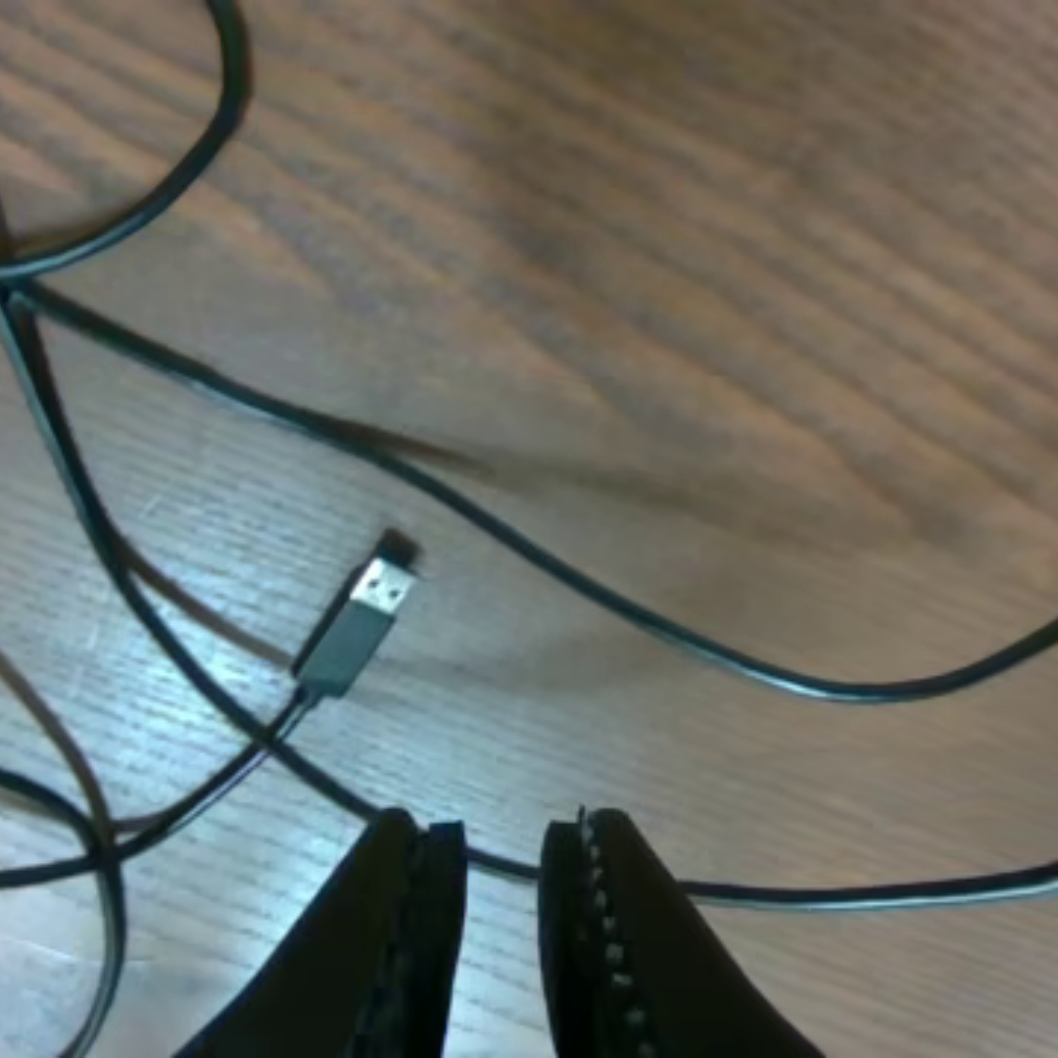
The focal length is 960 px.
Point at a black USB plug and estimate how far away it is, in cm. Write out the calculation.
Pixel: (357, 621)
Edges: (309, 696), (404, 548)
Apparent size = sqrt((404 - 309)**2 + (696 - 548)**2) = 176 px
Actual size ~ 4.5 cm
Distance from the camera = focal length * actual size / apparent size = 960 * 4.5 / 176 = 24.5 cm
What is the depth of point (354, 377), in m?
0.232
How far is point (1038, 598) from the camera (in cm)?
25.9
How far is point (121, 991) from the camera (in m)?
0.265
